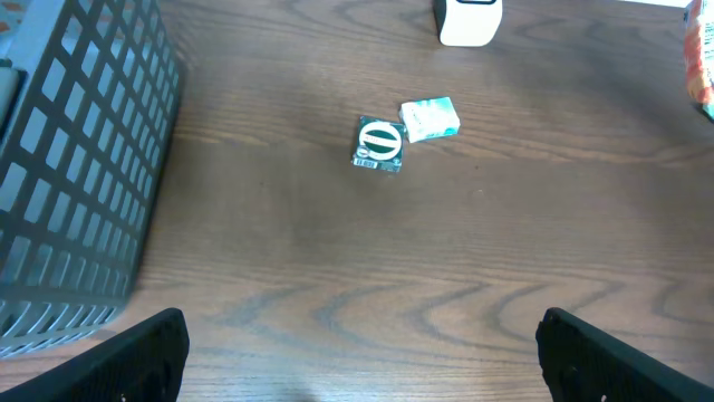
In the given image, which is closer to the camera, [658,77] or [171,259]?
[171,259]

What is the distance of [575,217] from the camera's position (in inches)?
19.99

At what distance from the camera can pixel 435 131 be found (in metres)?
0.493

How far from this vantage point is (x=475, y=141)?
1.728 ft

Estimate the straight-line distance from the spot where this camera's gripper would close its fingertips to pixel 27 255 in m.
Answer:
0.240

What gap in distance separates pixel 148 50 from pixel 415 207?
345 millimetres

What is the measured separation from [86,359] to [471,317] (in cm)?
43.4

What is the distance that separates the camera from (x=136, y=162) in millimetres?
356

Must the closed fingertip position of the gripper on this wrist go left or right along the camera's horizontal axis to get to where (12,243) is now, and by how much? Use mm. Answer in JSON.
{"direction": "left", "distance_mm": 200}

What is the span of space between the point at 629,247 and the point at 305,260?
1.475 ft

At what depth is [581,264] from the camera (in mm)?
485

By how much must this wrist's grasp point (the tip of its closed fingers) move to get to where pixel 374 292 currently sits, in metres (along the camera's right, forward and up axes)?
(0.018, 0.341, -0.075)

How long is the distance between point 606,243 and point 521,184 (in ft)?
0.464

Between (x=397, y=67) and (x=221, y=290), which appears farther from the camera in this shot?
(x=397, y=67)

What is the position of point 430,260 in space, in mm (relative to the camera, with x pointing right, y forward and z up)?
(88, 458, -74)

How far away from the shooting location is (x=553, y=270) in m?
0.476

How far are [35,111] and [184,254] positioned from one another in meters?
0.240

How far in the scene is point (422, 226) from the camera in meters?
0.472

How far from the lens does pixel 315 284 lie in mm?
430

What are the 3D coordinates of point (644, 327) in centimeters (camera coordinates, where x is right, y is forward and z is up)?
(37.0, 46.6, -16.4)

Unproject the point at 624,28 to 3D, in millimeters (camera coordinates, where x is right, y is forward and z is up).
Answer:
(480, 652, 316)

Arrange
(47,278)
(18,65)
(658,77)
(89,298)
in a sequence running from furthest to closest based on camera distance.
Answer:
(658,77) > (89,298) > (47,278) > (18,65)

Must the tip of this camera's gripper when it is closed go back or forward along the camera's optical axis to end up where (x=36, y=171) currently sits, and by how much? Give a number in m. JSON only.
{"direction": "forward", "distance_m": 0.123}

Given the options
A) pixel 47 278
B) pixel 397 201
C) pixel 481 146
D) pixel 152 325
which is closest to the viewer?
pixel 152 325

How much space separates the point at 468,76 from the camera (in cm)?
56.6

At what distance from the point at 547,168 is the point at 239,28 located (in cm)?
50.1
